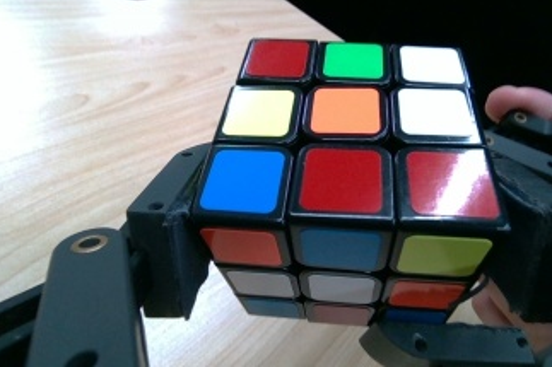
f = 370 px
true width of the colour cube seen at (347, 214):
56 mm
